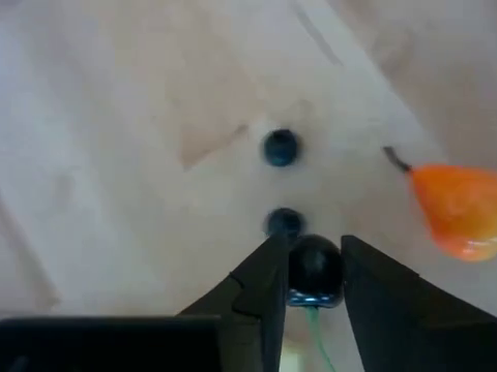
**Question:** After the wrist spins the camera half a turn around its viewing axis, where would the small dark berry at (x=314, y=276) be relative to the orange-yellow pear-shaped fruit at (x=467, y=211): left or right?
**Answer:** right

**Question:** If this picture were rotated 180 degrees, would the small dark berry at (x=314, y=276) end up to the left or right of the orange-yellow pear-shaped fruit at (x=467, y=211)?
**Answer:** right

